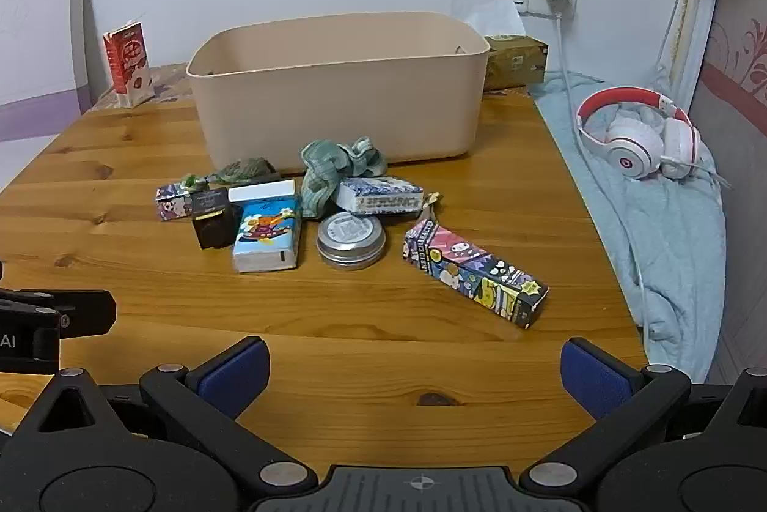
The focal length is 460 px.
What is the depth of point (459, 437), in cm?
23.8
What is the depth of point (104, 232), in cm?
36.4
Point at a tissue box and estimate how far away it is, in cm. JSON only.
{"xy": [514, 59], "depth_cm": 60.5}
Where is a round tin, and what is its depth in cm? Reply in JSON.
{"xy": [351, 240], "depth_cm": 33.3}
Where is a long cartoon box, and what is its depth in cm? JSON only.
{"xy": [477, 273], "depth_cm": 30.6}
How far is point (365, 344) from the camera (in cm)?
28.6
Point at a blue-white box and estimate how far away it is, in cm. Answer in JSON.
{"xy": [379, 196], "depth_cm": 35.3}
